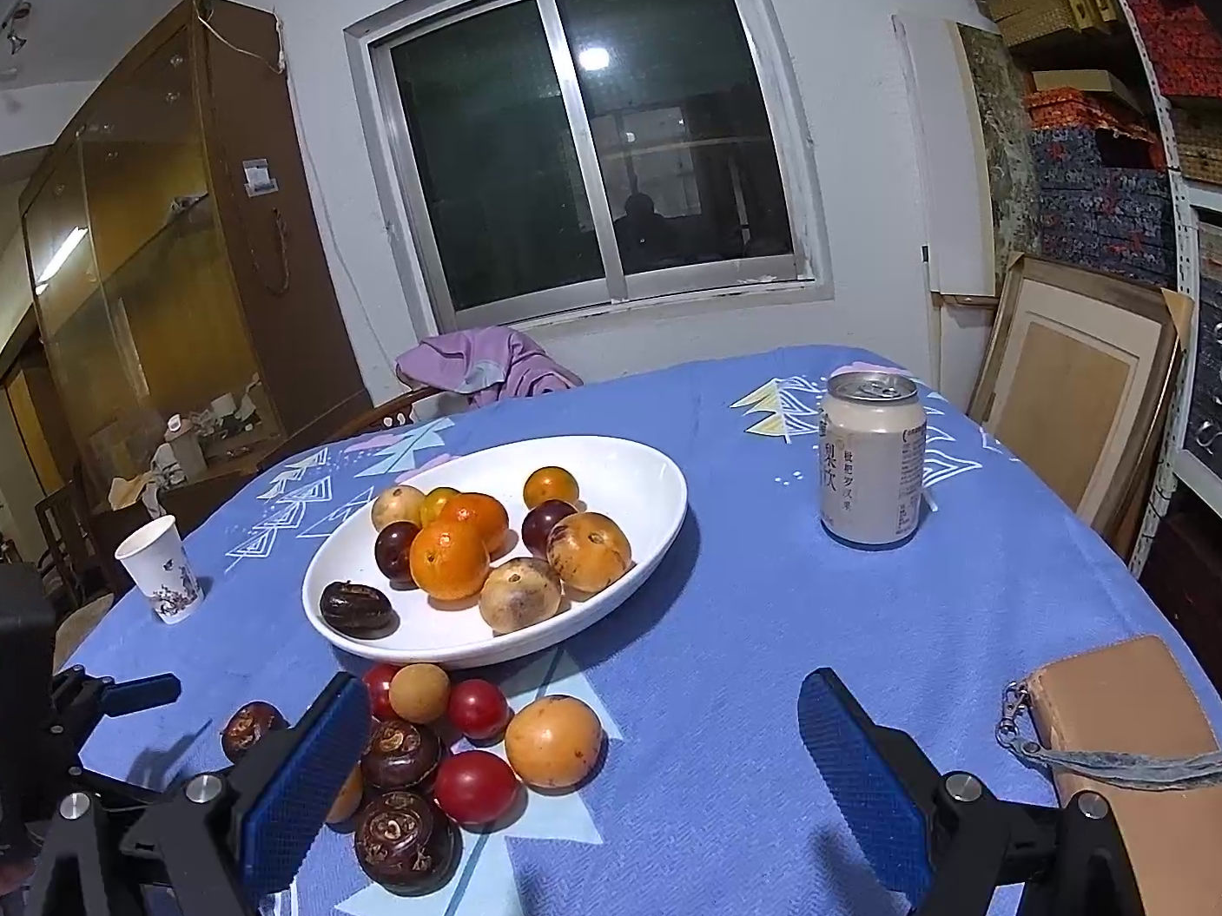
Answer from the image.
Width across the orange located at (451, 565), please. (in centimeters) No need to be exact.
5 centimeters
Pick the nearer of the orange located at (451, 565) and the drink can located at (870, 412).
The drink can
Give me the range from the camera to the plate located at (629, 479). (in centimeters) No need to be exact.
38 centimeters
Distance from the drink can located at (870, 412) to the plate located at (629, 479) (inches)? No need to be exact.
7 inches
